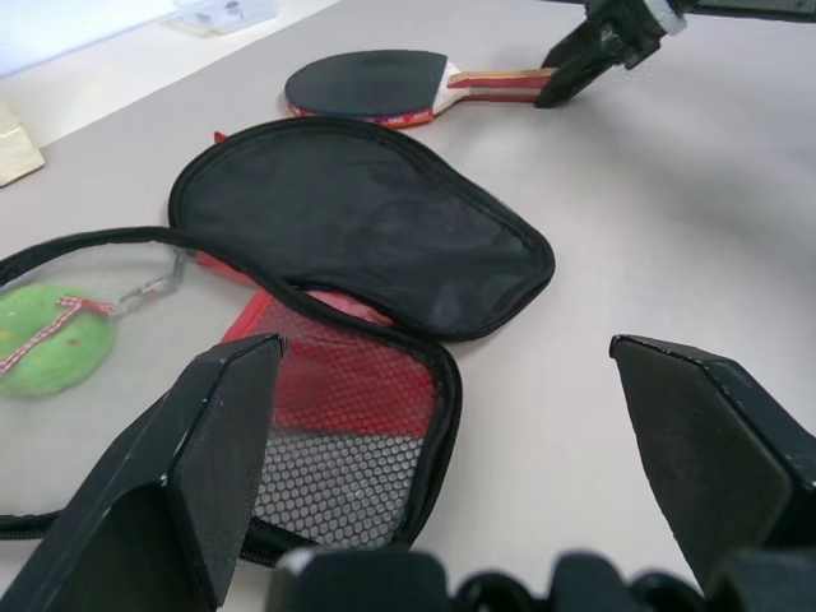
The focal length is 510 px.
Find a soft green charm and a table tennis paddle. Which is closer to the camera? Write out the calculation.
Soft green charm: pixel (58, 334), depth ≈ 23.8 cm
Table tennis paddle: pixel (389, 88), depth ≈ 42.8 cm
Comparison: 23.8 < 42.8
Answer: soft green charm
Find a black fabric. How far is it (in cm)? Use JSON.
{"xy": [341, 204], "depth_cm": 30.7}
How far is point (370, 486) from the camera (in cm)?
18.8
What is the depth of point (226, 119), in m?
0.408
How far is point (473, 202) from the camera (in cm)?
30.4
